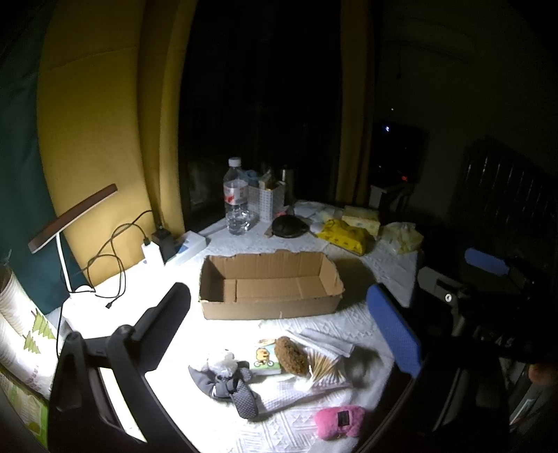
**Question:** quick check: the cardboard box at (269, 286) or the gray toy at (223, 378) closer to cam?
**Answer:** gray toy

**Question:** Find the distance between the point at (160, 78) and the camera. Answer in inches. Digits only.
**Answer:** 11.7

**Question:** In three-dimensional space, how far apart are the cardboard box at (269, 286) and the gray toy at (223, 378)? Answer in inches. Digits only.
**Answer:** 9.2

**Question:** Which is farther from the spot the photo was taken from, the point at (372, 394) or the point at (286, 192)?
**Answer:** point at (286, 192)

